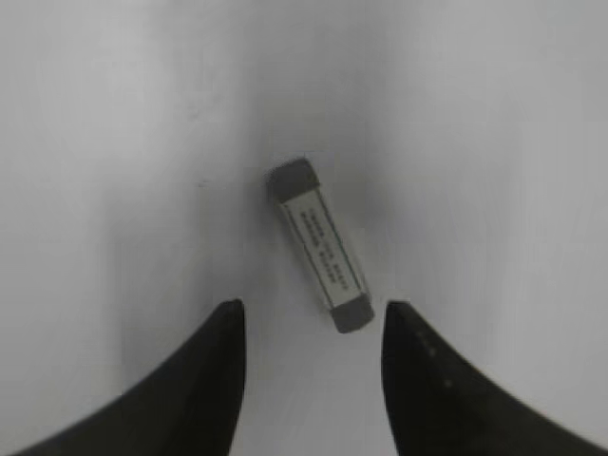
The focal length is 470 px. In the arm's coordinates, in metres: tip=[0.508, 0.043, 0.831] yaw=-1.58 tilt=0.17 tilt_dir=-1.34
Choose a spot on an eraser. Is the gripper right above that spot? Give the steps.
Eraser: pixel (294, 185)
Spot straight below the gripper: (287, 259)
Error right in the picture ~ 0.002 m
Error up in the picture ~ 0.029 m
Picture right, in the arm's axes = (cos(yaw), sin(yaw)) = (cos(-1.58), sin(-1.58)) = (-0.009, -1.000)
Picture up, in the arm's axes = (-sin(yaw), cos(yaw)) = (1.000, -0.009)
Move = error right * picture right + error up * picture up = 0.002 * (-0.009, -1.000) + 0.029 * (1.000, -0.009) = (0.029, -0.002) m
New position = tip + move = (0.508, 0.043) + (0.029, -0.002) = (0.537, 0.041) m
Length of the move = sqrt(0.029**2 + (-0.002)**2) = 0.029 m
Lined up (within 0.02 m)? 0.029 >= 0.02, so no
